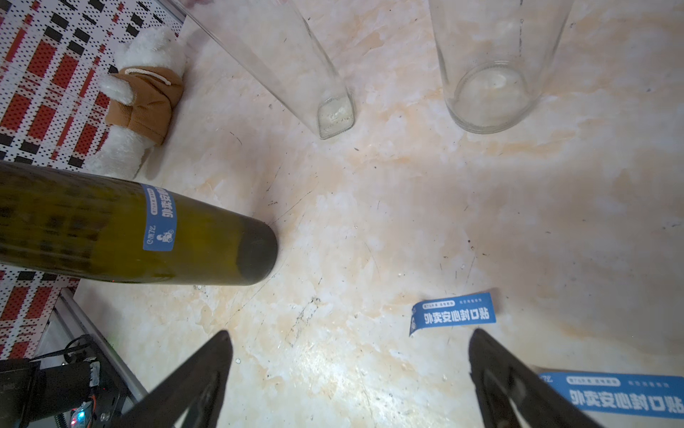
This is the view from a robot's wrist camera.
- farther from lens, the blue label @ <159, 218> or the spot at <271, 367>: The spot at <271, 367>
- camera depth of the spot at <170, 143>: 504 mm
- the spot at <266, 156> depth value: 354 mm
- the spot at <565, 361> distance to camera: 163 mm
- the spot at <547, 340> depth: 169 mm
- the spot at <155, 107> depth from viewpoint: 474 mm
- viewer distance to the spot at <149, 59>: 465 mm
